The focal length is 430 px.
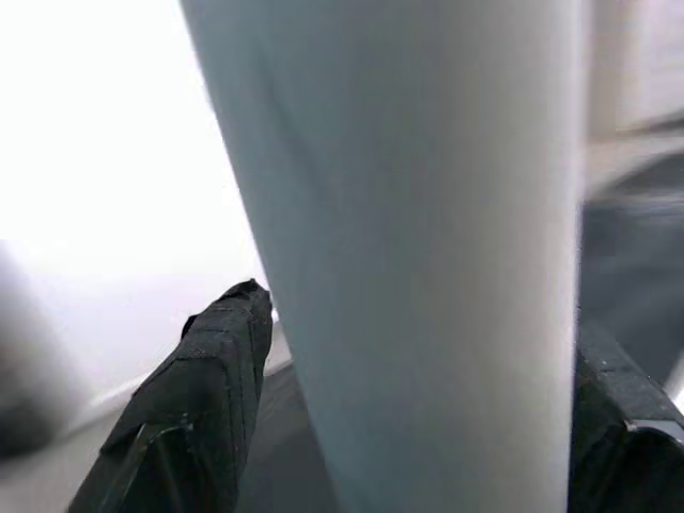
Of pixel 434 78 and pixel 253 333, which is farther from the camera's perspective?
pixel 253 333

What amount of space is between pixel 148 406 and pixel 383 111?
0.176ft

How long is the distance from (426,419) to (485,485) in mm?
14

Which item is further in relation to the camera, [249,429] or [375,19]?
[249,429]

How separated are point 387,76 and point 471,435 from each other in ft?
0.169

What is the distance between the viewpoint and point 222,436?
66 millimetres

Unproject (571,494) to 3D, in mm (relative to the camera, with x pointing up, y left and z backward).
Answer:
(-36, -34, -64)

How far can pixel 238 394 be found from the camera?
0.071 metres

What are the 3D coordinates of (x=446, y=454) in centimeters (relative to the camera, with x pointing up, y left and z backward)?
(-3.0, -1.5, -6.2)

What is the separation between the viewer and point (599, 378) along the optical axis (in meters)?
0.064

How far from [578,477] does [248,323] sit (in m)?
0.059

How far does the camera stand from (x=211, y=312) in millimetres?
82

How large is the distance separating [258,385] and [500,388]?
4.4cm

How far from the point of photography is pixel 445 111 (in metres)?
0.058

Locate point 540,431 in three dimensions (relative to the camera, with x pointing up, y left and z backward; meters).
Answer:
(-0.027, -0.030, -0.064)

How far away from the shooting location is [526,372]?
6.3 centimetres

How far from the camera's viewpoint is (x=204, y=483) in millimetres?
63

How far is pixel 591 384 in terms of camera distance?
2.50 inches

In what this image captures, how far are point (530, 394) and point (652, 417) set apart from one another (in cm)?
1.6

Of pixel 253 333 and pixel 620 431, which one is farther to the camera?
pixel 253 333

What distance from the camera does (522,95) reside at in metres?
0.061
